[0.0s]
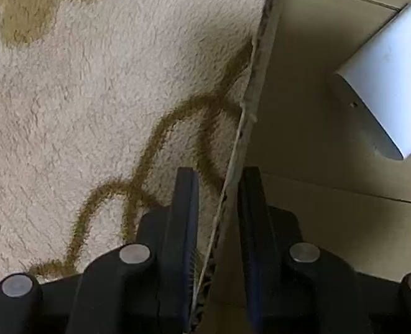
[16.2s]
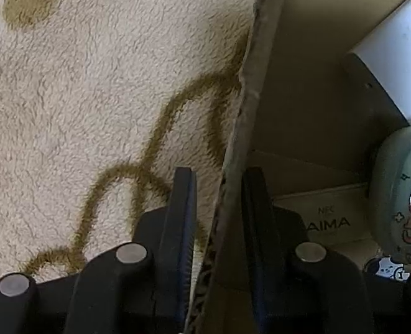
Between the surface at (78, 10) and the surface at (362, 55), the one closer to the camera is the surface at (362, 55).
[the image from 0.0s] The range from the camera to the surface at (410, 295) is 7 centimeters.
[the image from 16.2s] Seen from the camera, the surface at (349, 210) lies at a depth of 16 centimeters.
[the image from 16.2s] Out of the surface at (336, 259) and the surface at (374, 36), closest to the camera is the surface at (336, 259).
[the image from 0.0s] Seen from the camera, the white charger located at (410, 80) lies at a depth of 15 centimeters.
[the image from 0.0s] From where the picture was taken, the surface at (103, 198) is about 19 centimeters away.
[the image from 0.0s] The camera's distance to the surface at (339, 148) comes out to 18 centimeters.
